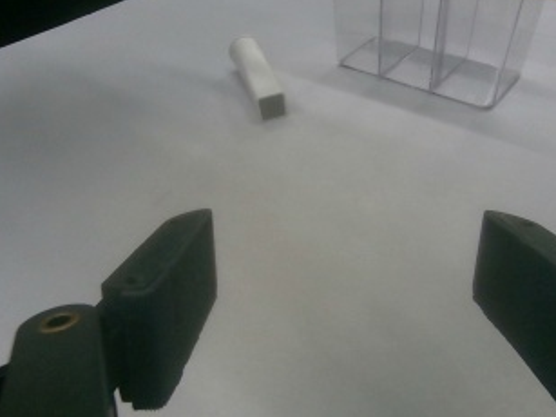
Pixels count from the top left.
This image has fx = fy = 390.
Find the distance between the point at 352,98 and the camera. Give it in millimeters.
Around 279 mm.
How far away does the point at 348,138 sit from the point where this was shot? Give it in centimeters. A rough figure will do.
Around 25 cm.
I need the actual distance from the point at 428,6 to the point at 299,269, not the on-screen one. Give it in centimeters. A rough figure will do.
Around 18 cm.
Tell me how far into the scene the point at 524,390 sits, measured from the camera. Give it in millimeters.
Around 135 mm.
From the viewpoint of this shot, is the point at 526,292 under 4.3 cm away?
No.
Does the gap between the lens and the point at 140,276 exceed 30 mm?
Yes.
